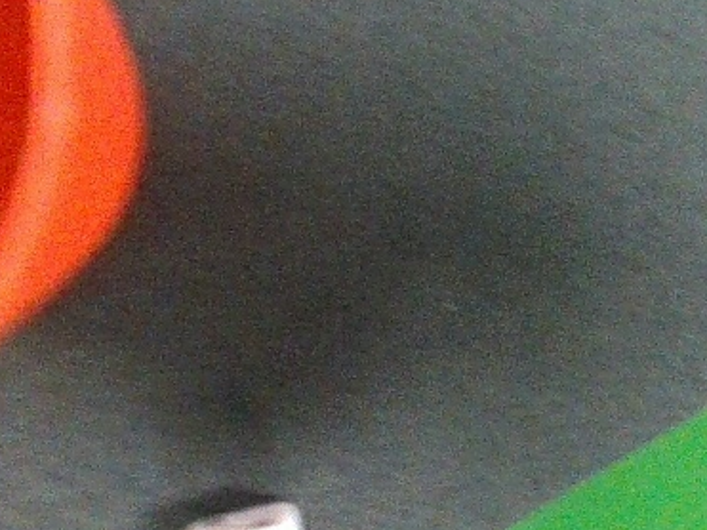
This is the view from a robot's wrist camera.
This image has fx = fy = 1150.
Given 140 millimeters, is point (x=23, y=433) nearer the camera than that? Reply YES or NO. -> NO
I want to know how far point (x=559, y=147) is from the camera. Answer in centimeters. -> approx. 18 centimeters
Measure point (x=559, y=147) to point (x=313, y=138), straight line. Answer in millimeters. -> approx. 38 millimeters
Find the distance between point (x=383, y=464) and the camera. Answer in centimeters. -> approx. 18 centimeters
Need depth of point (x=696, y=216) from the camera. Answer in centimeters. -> approx. 18 centimeters
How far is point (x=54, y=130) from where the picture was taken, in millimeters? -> approx. 91 millimeters
